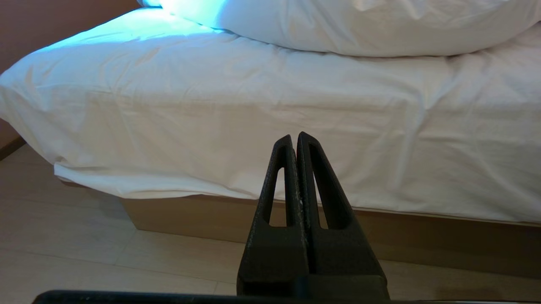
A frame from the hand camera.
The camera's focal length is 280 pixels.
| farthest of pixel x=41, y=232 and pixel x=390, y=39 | Pixel x=41, y=232. |
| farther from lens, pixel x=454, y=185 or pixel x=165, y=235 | Pixel x=165, y=235. |
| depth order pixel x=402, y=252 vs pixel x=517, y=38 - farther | Pixel x=402, y=252. |
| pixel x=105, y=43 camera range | 68.3 centimetres. |
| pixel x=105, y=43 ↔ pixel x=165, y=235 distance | 59.5 centimetres. |
